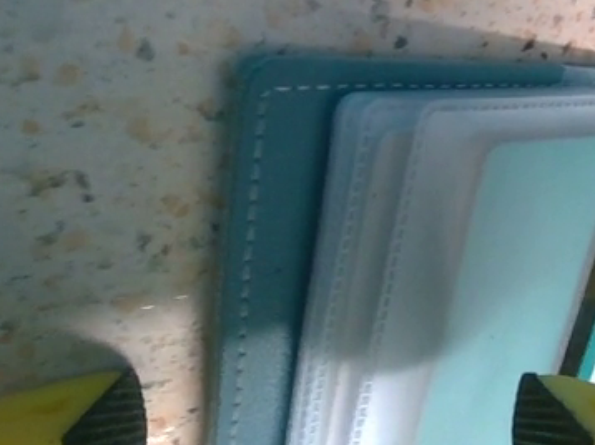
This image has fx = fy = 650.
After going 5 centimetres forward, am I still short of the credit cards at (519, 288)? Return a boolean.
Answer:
false
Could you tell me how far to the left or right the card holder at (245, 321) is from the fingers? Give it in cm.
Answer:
1.2 centimetres left
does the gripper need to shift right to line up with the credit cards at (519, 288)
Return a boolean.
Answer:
true
